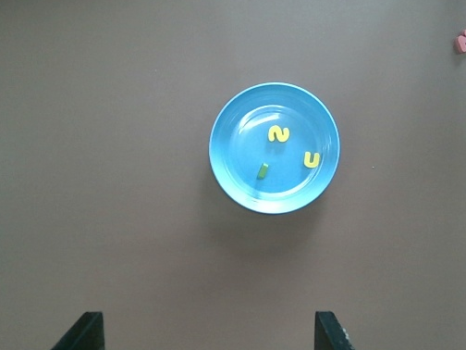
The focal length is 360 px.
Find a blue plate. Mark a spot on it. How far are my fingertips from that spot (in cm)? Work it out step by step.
Where the fingertips would meet: pixel (210, 319), depth ≈ 16.4 cm
Blue plate: pixel (263, 163), depth ≈ 55.9 cm
Ahead = object depth − fingertip depth = 55.9 − 16.4 = 39.5 cm
Right of the fingertips ≈ 5.8 cm
Down from the fingertips ≈ -9.4 cm
Distance = √(ahead² + right² + down²) = √(39.5² + 5.8² + (-9.4)²) = 41.0 cm
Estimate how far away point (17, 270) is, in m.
0.584
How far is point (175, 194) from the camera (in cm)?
57.2
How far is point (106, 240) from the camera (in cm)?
57.9
